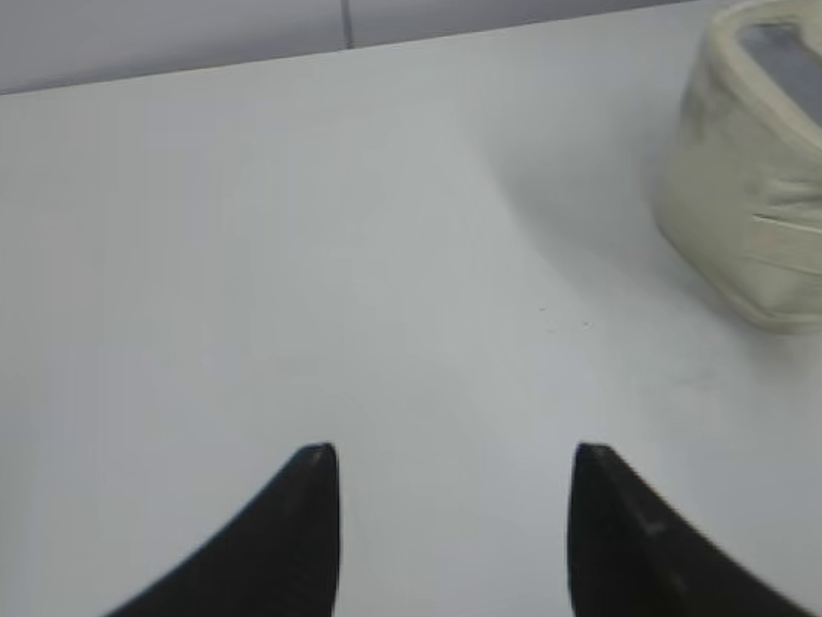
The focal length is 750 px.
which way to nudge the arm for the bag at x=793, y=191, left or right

Right

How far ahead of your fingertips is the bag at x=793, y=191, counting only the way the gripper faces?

Roughly 26.7 centimetres

